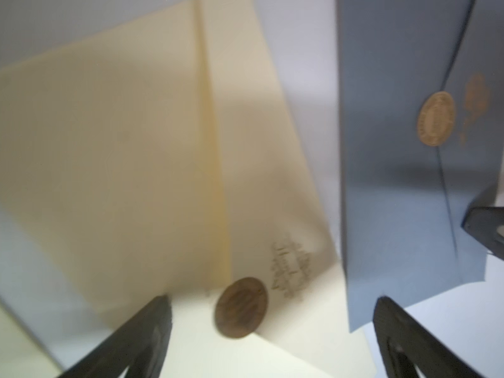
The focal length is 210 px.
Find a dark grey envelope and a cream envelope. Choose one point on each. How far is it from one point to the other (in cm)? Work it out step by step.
Dark grey envelope: at (415, 48), depth ≈ 10.2 cm
Cream envelope: at (136, 148), depth ≈ 8.5 cm
Offset across the image ≈ 13.4 cm
Depth offset = 10.2 − 8.5 = 1.7 cm
Total distance = √(offset across the image² + depth offset²) = √(13.4² + 1.7²) = 13.5 cm
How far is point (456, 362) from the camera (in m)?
0.061
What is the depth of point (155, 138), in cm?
8.6
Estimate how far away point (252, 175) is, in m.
0.098
